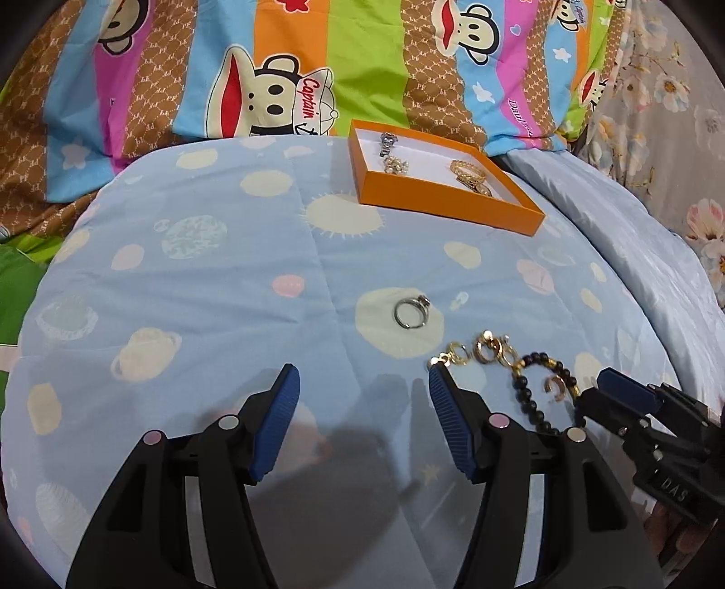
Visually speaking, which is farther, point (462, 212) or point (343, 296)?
point (462, 212)

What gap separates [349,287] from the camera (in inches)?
6.68

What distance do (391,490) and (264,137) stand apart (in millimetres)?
391

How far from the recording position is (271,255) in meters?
0.175

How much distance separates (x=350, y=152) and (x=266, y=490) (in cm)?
34.0

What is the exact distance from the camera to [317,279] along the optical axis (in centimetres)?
16.9

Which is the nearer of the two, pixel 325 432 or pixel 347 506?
pixel 347 506

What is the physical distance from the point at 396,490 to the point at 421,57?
2.065 feet

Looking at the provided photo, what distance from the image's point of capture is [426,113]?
16.38 inches

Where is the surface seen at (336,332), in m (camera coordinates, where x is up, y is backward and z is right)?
(-0.020, -0.148, -0.013)

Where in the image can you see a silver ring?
(410, 313)

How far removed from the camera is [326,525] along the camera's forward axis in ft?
0.275

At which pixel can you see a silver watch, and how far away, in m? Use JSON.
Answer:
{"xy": [388, 141], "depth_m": 0.347}

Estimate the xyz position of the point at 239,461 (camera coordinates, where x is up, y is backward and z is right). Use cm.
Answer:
(-4.7, -6.2, -3.4)

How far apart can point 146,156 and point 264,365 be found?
345mm

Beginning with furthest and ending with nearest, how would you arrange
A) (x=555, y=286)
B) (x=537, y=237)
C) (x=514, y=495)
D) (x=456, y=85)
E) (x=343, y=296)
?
1. (x=456, y=85)
2. (x=537, y=237)
3. (x=555, y=286)
4. (x=343, y=296)
5. (x=514, y=495)

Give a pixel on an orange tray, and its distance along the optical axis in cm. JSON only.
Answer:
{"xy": [444, 206], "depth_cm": 24.0}

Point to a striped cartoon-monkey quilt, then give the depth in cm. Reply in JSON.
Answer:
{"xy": [272, 68], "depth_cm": 31.0}

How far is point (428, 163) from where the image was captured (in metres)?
0.347

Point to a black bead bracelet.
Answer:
(537, 390)

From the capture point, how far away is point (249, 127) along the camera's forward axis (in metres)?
0.343

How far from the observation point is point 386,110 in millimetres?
417
